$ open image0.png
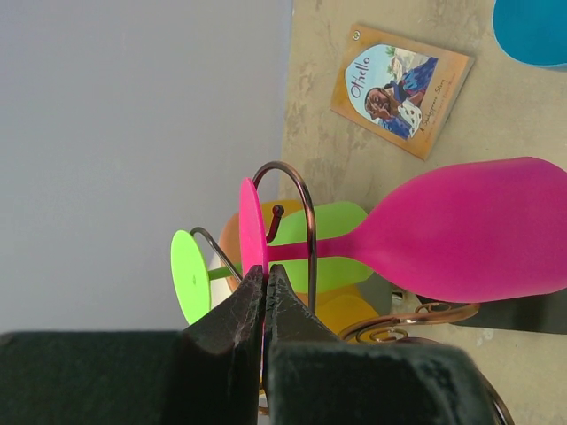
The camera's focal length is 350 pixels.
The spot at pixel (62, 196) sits 50.7 cm from the camera.
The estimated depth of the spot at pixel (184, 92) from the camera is 57.2 cm.
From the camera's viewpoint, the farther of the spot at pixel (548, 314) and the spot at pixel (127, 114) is the spot at pixel (127, 114).
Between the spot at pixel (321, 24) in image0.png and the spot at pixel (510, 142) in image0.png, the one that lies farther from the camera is the spot at pixel (321, 24) in image0.png.
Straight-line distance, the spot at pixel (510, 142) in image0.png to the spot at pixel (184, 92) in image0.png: 47.8 cm.
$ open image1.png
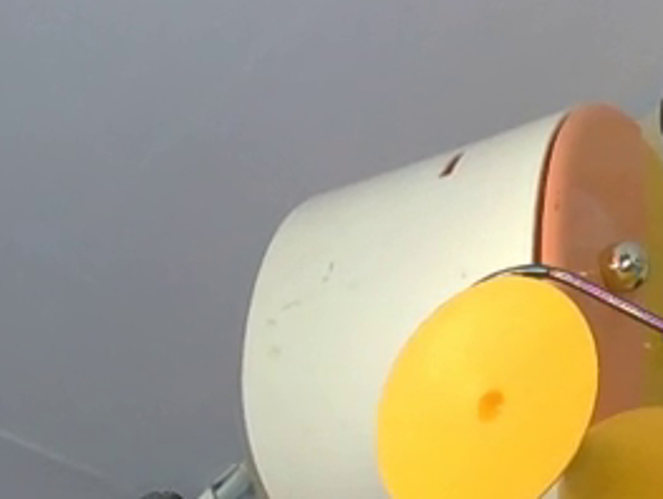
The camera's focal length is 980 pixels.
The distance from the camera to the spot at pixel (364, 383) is 43.7 cm.
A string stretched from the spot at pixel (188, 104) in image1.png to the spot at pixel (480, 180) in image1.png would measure 25.8 cm.
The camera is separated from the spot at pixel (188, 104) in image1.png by 64.5 cm.
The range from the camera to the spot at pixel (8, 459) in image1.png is 72.1 cm.
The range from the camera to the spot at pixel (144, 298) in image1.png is 71.6 cm.
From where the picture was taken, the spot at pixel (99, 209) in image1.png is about 66.8 cm away.
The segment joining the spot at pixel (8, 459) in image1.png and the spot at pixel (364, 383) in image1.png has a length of 37.8 cm.
